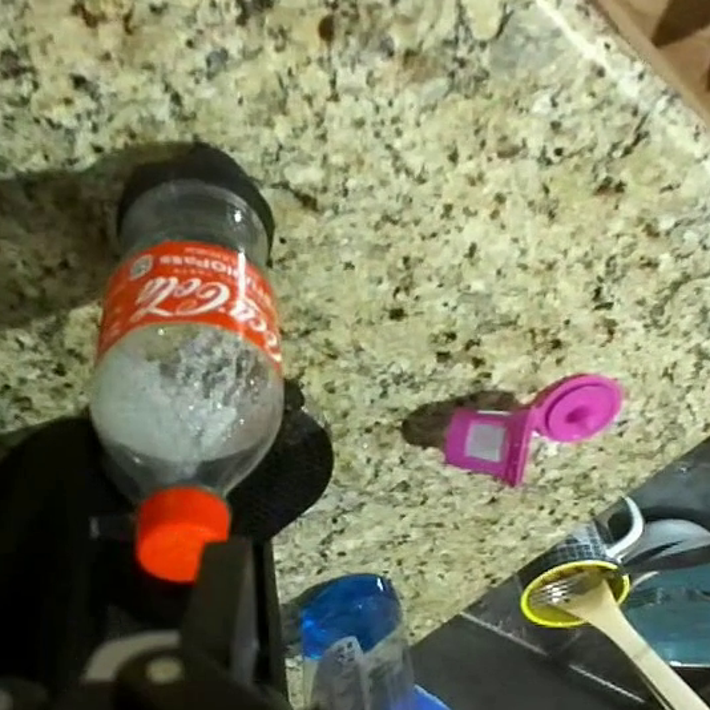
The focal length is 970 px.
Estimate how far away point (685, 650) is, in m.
0.942
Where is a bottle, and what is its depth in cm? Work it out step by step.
Pixel: (188, 380)
Endpoints: (96, 362), (281, 362)
Span in the image = 281 − 96 = 185 px
Physical span ≈ 6.8 cm
Depth = focal length × physical span / span in the image = 970 × 6.8 / 185 = 35.7 cm
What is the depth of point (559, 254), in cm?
51.7
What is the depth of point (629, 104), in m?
0.460
